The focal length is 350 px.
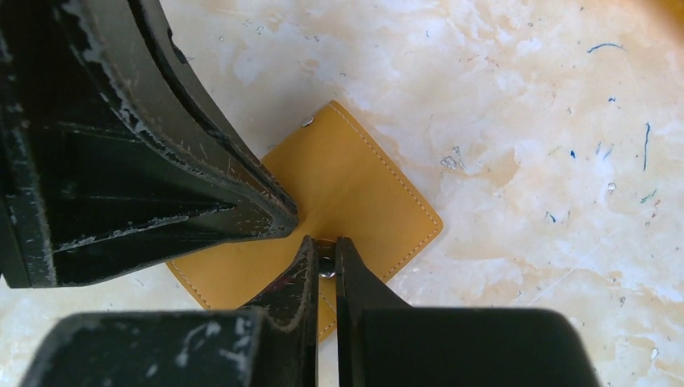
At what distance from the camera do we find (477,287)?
6.67 inches

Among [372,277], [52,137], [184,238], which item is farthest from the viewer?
[184,238]

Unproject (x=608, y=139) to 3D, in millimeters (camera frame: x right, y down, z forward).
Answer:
(136, -28, 176)

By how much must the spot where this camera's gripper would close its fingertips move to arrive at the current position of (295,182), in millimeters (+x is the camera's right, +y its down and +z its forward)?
(-18, -27, 16)

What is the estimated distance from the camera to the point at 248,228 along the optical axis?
0.130 metres

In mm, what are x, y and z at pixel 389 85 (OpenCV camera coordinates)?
(24, -54, 172)

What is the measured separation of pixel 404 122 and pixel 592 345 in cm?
14.4

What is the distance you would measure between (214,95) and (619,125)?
20.4cm

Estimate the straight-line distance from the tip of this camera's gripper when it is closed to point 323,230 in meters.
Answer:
0.016

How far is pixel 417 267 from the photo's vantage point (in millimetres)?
169

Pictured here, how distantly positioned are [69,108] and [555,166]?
192mm

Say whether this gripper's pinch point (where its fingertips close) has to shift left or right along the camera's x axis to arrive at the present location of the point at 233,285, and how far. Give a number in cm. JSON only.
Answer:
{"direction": "left", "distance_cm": 4.7}

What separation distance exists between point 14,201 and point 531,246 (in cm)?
19.0

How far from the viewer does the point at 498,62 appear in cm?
17.5

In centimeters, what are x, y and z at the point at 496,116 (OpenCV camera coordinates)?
(7.7, -4.0, 17.4)

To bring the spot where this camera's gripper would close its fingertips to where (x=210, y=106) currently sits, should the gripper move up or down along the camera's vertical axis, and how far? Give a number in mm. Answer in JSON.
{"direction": "up", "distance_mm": 46}

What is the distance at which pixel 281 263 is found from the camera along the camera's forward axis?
16.4 cm

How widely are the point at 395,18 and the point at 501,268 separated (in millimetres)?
135

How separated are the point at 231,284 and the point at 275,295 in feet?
0.286

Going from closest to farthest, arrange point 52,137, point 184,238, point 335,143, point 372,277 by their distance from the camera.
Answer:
1. point 52,137
2. point 372,277
3. point 184,238
4. point 335,143

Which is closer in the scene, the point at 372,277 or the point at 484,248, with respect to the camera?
the point at 372,277

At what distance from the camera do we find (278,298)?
0.083 metres

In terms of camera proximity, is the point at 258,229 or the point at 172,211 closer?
the point at 172,211

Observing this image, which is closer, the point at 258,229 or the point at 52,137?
the point at 52,137

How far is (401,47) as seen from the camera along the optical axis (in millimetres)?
174

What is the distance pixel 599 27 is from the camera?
0.178 metres

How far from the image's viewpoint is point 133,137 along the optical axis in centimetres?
6.9
